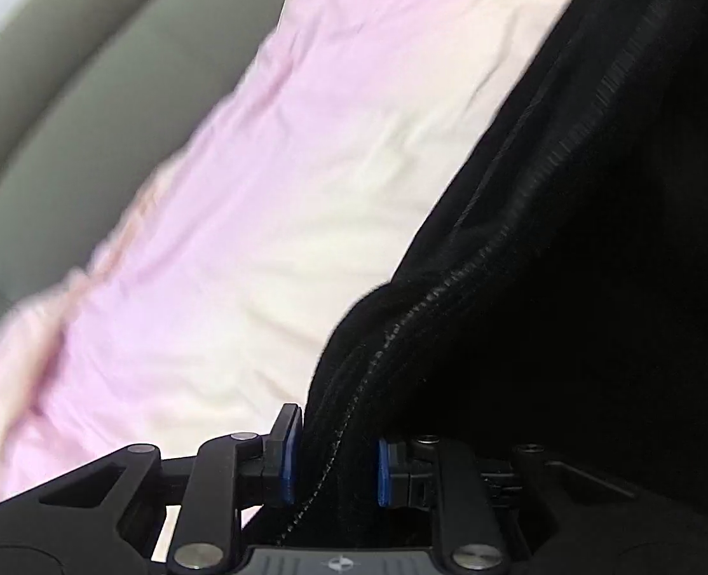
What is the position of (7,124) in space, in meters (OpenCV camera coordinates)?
(-0.712, -0.350, 0.757)

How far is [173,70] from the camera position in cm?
84.4

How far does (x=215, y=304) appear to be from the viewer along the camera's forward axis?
44.1 cm

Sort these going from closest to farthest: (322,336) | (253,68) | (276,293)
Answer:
(322,336) < (276,293) < (253,68)

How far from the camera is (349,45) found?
0.617 metres

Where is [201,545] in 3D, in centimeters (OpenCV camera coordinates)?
(-2.3, 3.9, 6.2)

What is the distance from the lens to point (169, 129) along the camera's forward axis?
86.2cm

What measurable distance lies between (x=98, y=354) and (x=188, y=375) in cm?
21.3

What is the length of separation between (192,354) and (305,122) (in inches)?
12.05

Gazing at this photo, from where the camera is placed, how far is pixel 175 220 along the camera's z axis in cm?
60.0

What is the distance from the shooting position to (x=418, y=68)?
48.9 centimetres

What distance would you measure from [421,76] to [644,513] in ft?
1.617

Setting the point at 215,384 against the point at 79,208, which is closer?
the point at 215,384

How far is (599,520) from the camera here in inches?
2.51

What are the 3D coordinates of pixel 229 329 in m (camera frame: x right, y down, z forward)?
(-0.108, 0.036, 0.408)

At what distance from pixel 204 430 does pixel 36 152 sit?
2.550ft

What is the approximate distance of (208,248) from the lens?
0.513 metres

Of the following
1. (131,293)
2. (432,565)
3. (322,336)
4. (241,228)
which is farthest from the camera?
(131,293)

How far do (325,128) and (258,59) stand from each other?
1.036 ft

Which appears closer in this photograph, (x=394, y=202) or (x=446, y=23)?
(x=394, y=202)

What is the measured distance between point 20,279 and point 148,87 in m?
0.472

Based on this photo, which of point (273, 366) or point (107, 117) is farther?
point (107, 117)

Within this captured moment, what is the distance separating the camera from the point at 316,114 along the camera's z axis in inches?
21.74
